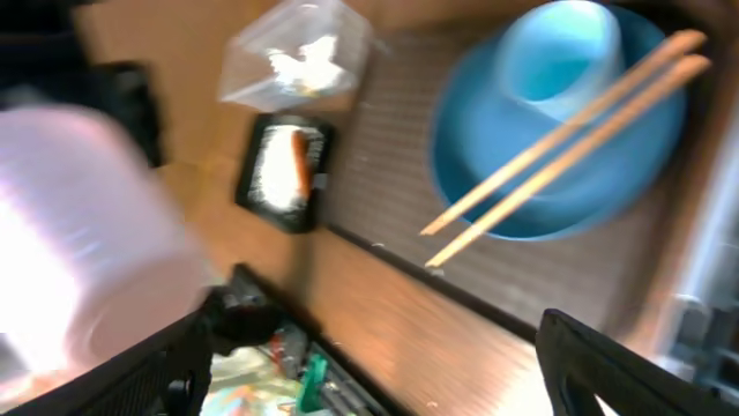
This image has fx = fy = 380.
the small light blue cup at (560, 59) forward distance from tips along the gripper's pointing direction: 26 centimetres
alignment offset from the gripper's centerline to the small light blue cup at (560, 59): 16 centimetres right; 5 centimetres up
